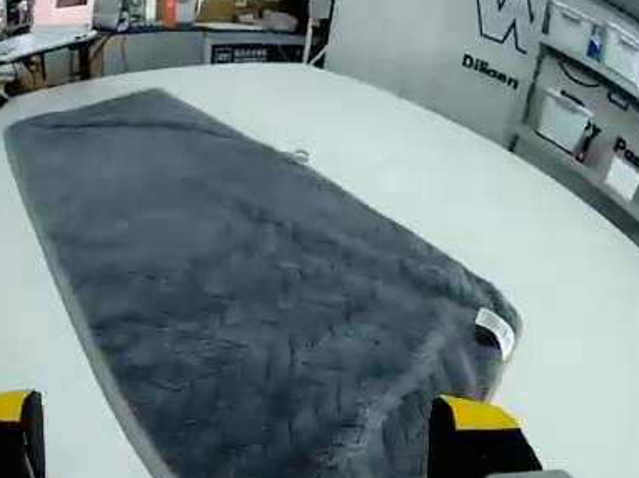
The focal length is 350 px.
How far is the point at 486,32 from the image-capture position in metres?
1.918

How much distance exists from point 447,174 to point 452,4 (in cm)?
220.4

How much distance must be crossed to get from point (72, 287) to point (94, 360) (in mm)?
72

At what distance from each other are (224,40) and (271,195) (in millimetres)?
2226

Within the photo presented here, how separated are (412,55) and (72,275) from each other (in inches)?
104.18

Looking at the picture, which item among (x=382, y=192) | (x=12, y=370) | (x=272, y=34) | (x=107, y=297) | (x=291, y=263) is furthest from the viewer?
(x=272, y=34)

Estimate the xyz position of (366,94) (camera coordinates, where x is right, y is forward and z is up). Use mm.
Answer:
(154, 980, 424)

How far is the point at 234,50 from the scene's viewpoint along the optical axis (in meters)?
2.175

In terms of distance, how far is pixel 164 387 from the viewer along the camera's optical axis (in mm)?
179

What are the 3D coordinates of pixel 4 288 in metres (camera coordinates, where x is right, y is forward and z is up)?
(-0.246, 0.194, -0.043)

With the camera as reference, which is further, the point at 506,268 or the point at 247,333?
the point at 506,268

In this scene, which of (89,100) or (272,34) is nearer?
(89,100)

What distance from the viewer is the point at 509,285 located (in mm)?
357

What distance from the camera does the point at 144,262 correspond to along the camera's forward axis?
10.02 inches

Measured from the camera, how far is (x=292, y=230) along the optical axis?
12.95 inches

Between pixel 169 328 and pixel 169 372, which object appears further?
pixel 169 328

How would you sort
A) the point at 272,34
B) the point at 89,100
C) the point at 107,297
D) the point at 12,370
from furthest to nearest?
the point at 272,34
the point at 89,100
the point at 107,297
the point at 12,370

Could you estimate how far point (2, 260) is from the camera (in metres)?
0.214

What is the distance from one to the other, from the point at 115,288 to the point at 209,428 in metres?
0.129

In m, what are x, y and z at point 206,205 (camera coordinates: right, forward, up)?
(-0.111, 0.332, 0.033)

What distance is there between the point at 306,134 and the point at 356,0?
8.165ft

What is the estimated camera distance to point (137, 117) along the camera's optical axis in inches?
18.96

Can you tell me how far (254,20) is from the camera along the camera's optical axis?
2.532m
